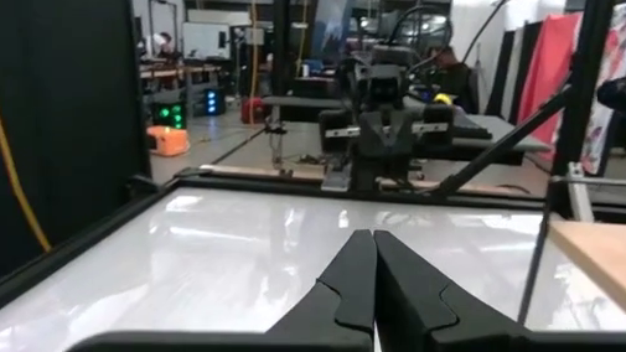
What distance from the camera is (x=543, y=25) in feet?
14.781

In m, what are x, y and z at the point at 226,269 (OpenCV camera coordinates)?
(-0.107, 0.116, 0.499)

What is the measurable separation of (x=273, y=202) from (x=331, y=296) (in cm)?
66.4

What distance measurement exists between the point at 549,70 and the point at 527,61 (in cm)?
44.4

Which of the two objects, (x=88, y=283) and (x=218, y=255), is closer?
(x=88, y=283)

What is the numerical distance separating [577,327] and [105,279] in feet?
1.701

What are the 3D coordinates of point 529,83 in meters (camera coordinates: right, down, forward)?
(2.616, -1.112, 4.713)

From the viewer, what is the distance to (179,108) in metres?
5.365

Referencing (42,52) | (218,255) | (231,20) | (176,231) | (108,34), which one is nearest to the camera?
(218,255)

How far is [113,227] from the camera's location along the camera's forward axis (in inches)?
23.25

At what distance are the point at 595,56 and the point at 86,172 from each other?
5.531 feet

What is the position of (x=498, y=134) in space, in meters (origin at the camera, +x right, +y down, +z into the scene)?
(0.547, -0.122, 1.154)

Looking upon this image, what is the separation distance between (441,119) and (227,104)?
552.8 cm

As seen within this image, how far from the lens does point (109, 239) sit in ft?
1.846

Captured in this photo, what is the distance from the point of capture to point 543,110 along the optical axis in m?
0.708

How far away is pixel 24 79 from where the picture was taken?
1430mm

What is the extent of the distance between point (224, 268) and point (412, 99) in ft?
1.155

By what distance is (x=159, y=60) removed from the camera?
523.3cm

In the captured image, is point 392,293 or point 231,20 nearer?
point 392,293

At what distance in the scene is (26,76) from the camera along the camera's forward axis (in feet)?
4.702

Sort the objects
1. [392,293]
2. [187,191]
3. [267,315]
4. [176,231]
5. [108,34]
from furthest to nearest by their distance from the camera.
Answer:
1. [108,34]
2. [187,191]
3. [176,231]
4. [267,315]
5. [392,293]

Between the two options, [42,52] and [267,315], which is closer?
[267,315]

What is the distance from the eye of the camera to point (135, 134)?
1788 millimetres
